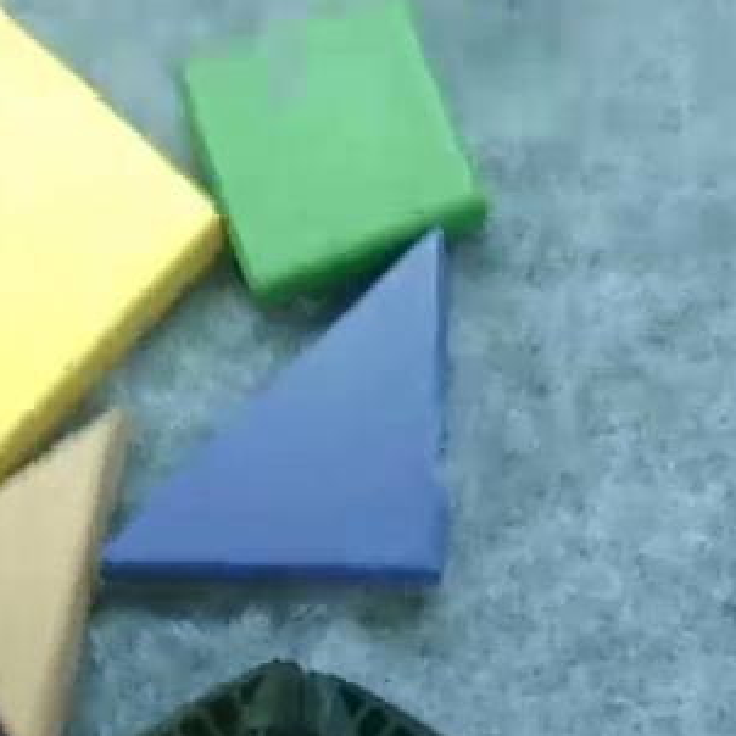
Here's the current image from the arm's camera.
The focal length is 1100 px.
What's the minimum gripper opening that fits around the green square (millimetres)?
34 millimetres.
I'm wondering how far the green square at (332, 152) is from the yellow triangle at (40, 232). Measure in millimetres.
42 millimetres.
